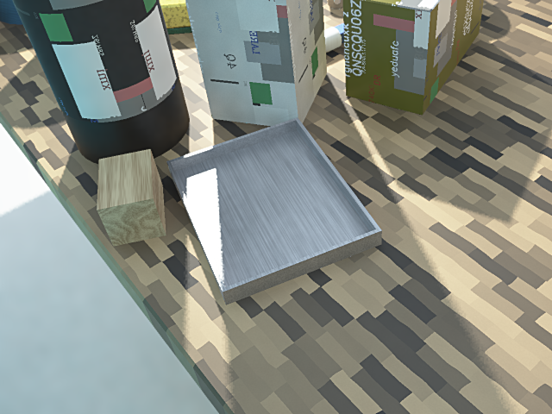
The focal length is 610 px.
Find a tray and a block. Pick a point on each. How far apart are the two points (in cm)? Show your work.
Tray: at (270, 209), depth ≈ 38.6 cm
Block: at (130, 197), depth ≈ 36.3 cm
Gap in the image plane ≈ 8.4 cm
Depth gap = 38.6 - 36.3 = 2.3 cm
Straight-line distance = sqrt(gap in the image plane^2 + depth gap^2) = sqrt(8.4^2 + 2.3^2) = 8.7 cm
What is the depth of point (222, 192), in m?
0.402
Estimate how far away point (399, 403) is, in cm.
29.0
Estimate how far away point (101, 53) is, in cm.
37.4
